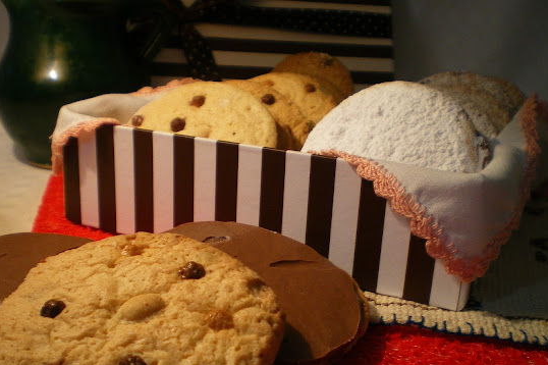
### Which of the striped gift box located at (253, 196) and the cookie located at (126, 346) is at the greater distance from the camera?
striped gift box

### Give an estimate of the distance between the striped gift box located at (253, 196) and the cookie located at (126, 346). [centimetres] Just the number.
10.9

